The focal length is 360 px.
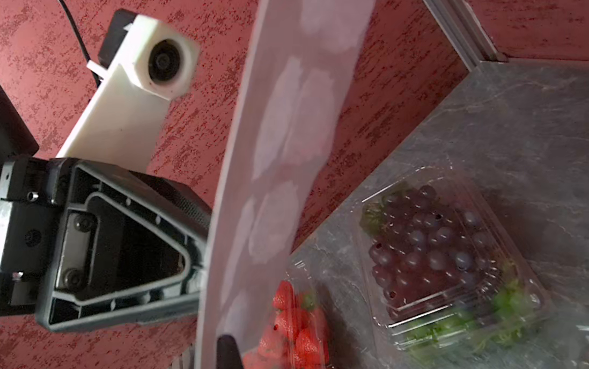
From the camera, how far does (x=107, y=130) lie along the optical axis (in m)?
0.164

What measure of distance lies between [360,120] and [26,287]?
0.623 meters

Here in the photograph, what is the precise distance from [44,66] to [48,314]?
0.495 m

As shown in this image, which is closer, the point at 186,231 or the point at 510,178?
the point at 186,231

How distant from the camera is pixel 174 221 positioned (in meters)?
0.127

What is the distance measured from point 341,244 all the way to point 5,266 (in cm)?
55.1

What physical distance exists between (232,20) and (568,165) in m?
0.463

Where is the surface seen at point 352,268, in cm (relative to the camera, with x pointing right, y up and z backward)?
(7.8, -11.6, -59.6)

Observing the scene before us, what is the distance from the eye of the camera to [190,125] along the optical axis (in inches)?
23.09

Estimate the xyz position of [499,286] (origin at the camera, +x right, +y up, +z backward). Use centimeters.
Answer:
(17.6, -8.3, -38.7)

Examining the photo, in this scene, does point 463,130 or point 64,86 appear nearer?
point 64,86

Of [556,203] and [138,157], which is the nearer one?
[138,157]

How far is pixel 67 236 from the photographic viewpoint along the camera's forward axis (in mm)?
132

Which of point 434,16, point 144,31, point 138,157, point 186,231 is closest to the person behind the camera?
point 186,231

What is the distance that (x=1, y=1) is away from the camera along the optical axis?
0.425 metres

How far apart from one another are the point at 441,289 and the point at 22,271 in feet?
1.263

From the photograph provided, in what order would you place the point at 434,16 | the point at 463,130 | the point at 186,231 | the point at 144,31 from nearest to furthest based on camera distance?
the point at 186,231
the point at 144,31
the point at 463,130
the point at 434,16

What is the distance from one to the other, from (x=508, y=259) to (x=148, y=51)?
1.227 ft

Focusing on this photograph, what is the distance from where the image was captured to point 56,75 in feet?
1.583

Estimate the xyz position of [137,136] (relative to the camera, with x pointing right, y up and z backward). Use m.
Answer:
(-0.083, 0.024, -0.176)

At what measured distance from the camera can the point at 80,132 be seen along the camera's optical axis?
0.157 m

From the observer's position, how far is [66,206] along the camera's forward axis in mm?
135

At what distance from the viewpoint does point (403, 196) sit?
19.87 inches
